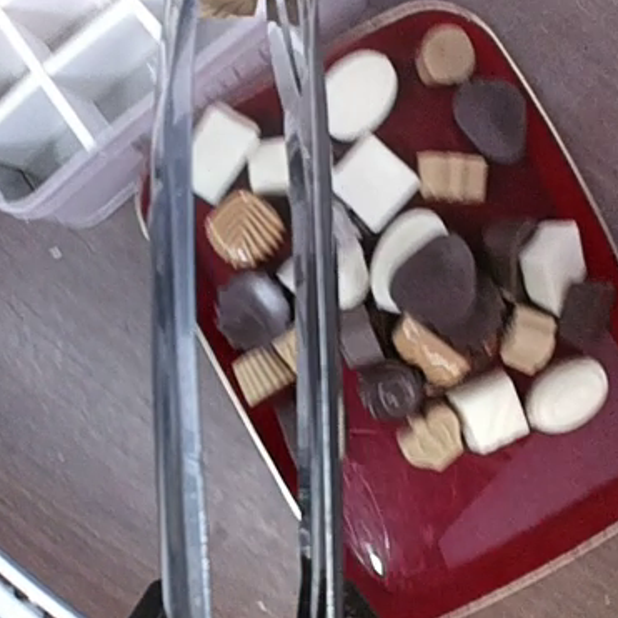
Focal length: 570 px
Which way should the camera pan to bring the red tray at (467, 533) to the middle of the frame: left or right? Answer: Right.
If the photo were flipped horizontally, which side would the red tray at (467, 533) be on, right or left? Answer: Left.
